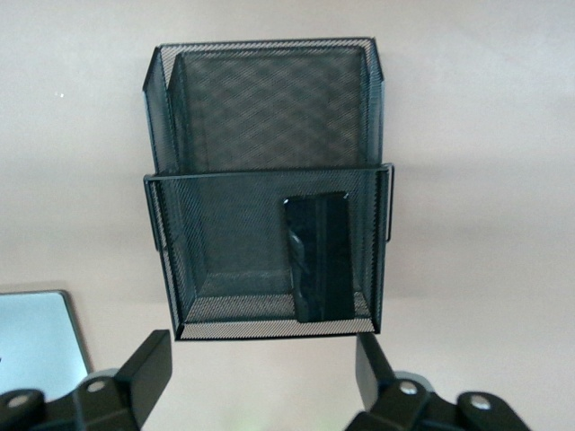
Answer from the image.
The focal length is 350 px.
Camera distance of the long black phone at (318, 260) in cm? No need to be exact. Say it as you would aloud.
Thirty-nine centimetres
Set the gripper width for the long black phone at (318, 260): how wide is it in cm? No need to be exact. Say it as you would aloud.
Seven centimetres
